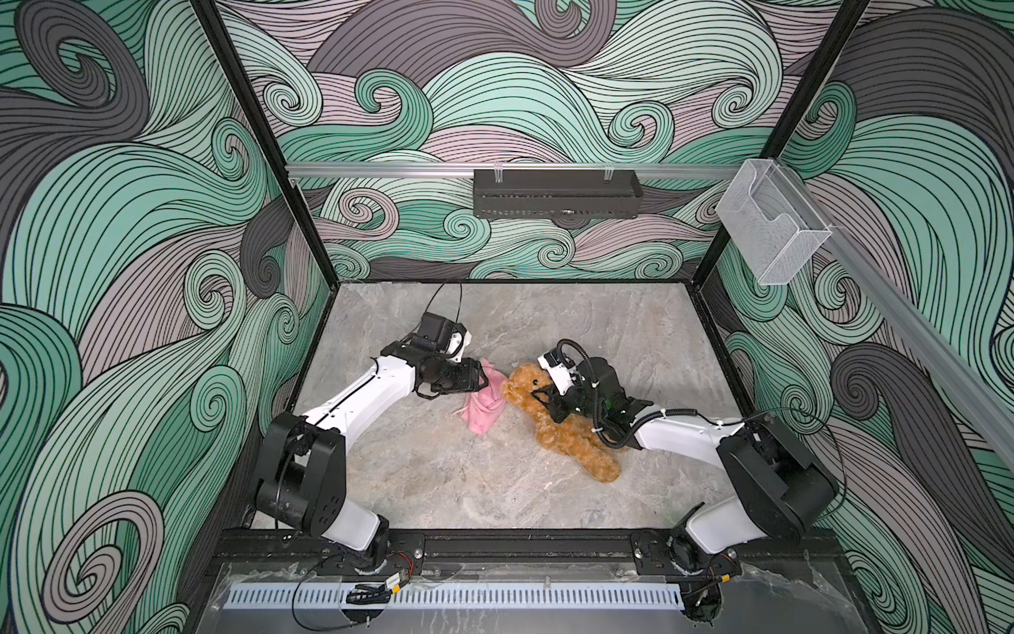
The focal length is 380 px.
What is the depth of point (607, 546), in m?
0.776
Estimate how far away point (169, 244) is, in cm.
65.3
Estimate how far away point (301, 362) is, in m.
1.086
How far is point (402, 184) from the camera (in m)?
1.020
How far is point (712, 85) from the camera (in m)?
0.840
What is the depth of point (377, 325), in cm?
112.3
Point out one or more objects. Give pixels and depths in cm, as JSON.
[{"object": "white slotted cable duct", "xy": [240, 598], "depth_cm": 70.8}, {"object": "back aluminium rail", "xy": [603, 170], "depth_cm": 95.2}]
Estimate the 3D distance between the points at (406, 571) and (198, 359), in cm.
55.8
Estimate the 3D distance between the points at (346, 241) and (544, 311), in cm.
63.8
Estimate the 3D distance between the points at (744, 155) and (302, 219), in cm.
116.6
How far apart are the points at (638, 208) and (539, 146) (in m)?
0.283
